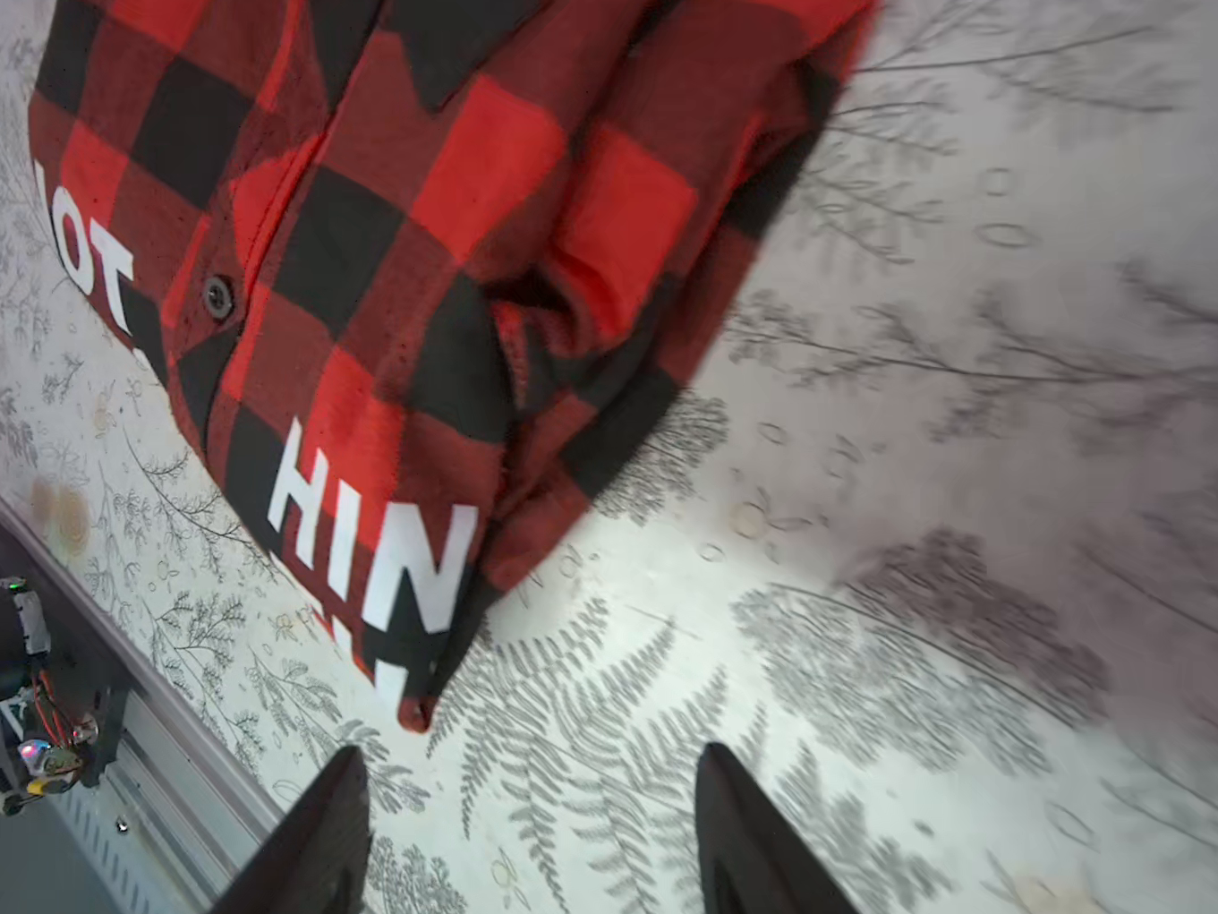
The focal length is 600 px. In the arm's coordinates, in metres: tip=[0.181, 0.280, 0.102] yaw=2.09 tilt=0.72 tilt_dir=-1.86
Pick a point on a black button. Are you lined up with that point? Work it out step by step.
Black button: at (217, 294)
Where the gripper would land if lowered straight down: (690, 638)
Error right in the picture ≈ -0.127 m
Error up in the picture ≈ 0.096 m
Picture right, in the arm's axes = (cos(yaw), sin(yaw)) = (cos(2.09), sin(2.09)) = (-0.496, 0.868)
Picture up, in the arm's axes = (-sin(yaw), cos(yaw)) = (-0.868, -0.496)
Move = error right * picture right + error up * picture up = -0.127 * (-0.496, 0.868) + 0.096 * (-0.868, -0.496) = (-0.020, -0.158) m
Target = tip + move = (0.181, 0.280) + (-0.020, -0.158) = (0.161, 0.122) m
Distance to move = sqrt((-0.020)^2 + (-0.158)^2) = 0.159 m
Lined up (within 0.02 m)? 0.159 >= 0.02, so no
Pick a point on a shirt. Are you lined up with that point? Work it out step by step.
Shirt: at (420, 156)
Where the gripper would land if lowered straight down: (690, 638)
Error right in the picture ≈ -0.050 m
Error up in the picture ≈ 0.118 m
Picture right, in the arm's axes = (cos(yaw), sin(yaw)) = (cos(2.09), sin(2.09)) = (-0.496, 0.868)
Picture up, in the arm's axes = (-sin(yaw), cos(yaw)) = (-0.868, -0.496)
Move = error right * picture right + error up * picture up = -0.050 * (-0.496, 0.868) + 0.118 * (-0.868, -0.496) = (-0.078, -0.102) m
Target = tip + move = (0.181, 0.280) + (-0.078, -0.102) = (0.103, 0.178) m
Distance to move = sqrt((-0.078)^2 + (-0.102)^2) = 0.128 m
Lined up (within 0.02 m)? 0.128 >= 0.02, so no
